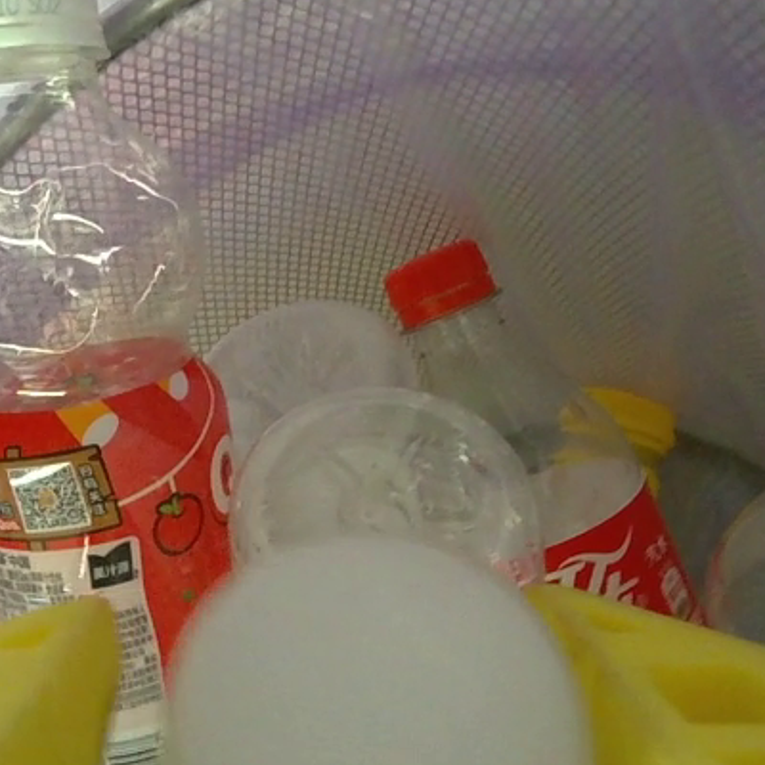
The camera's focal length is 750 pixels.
Prompt: To put the red-capped bottle seen at [452, 306] where the bin seen at [605, 106] is, should it go right or left in the photo?
Response: right

Prompt: Against the bin seen at [605, 106], is the red-capped bottle seen at [452, 306] down or up in the picture?
Response: down

